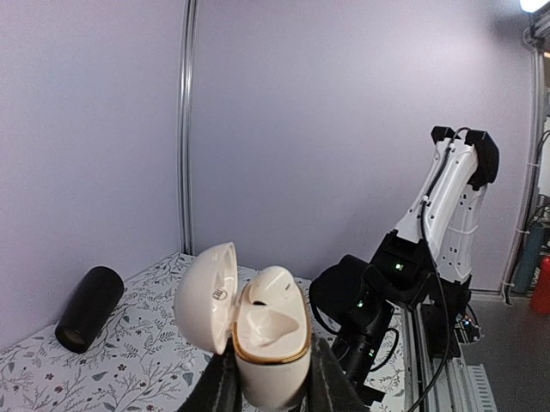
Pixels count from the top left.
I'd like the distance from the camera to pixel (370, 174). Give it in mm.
735 mm
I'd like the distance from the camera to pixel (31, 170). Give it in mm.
437 mm
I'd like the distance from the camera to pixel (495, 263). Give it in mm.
650 mm
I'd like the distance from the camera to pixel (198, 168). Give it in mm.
912 mm
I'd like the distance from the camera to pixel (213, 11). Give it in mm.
784 mm
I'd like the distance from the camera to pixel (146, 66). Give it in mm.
698 mm
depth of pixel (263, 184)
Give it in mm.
846 mm
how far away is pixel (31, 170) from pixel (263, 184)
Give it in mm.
605 mm
